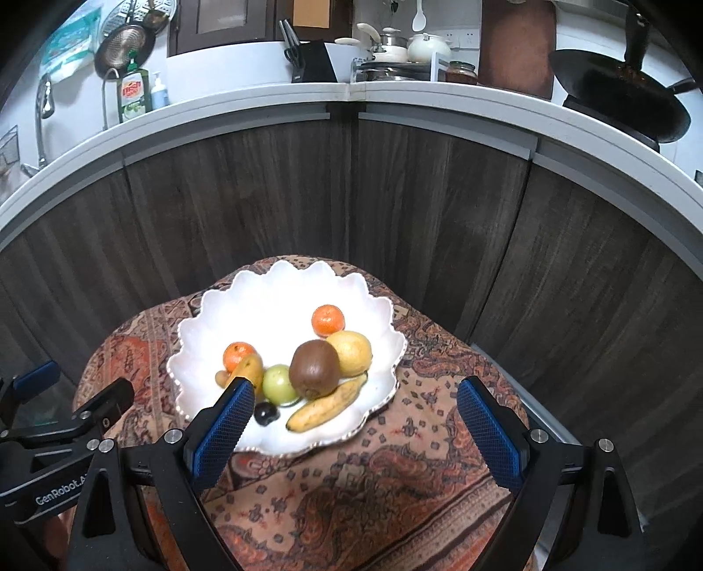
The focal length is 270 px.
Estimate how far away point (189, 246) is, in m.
0.447
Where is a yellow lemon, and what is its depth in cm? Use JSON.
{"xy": [352, 352], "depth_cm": 30.1}
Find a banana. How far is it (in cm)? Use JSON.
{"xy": [327, 406], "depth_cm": 26.7}
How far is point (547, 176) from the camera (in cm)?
22.6
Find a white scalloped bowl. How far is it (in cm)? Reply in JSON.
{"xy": [273, 299], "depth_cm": 39.7}
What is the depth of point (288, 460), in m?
0.253
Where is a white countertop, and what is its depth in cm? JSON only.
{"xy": [396, 99], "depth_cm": 33.6}
